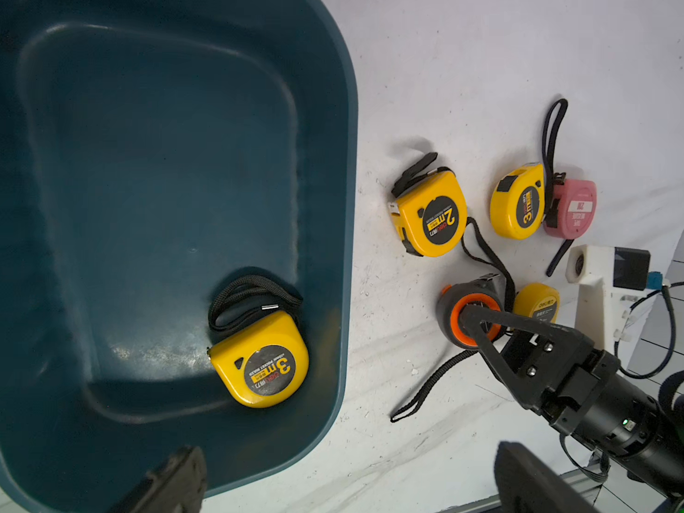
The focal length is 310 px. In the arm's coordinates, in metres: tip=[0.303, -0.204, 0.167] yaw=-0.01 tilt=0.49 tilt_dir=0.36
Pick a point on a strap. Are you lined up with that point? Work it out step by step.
Strap: at (252, 285)
Where the gripper would land: (245, 299)
Offset right in the image: about 0.006 m
Offset up in the image: about 0.009 m
Image right, in the arm's axes = (cos(yaw), sin(yaw)) = (cos(-0.01), sin(-0.01)) = (1.000, -0.010)
Image up, in the arm's axes = (-sin(yaw), cos(yaw)) = (0.010, 1.000)
Move = offset right * image right + offset up * image up = 0.006 * (1.000, -0.010) + 0.009 * (0.010, 1.000) = (0.006, 0.009) m
Goal = tip + move = (0.303, -0.204) + (0.006, 0.009) = (0.309, -0.195) m
Distance to move = sqrt(0.006^2 + 0.009^2) = 0.011 m
Lined up (within 0.02 m)? 0.011 < 0.02, so yes
